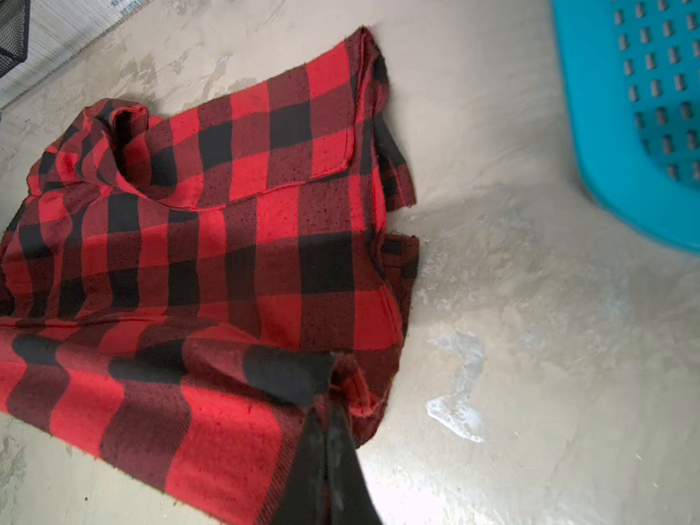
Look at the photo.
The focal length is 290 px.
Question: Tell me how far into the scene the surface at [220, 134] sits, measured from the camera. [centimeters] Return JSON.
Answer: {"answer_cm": 25.5}

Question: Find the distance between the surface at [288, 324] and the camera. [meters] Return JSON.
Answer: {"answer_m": 0.205}

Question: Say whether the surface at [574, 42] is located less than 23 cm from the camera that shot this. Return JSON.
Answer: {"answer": true}

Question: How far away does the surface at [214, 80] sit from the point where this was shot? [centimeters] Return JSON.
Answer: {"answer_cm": 30.3}

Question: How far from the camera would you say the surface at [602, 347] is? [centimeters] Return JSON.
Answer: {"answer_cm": 16.7}

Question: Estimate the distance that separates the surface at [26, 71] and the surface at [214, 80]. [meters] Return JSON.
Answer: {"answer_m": 0.476}

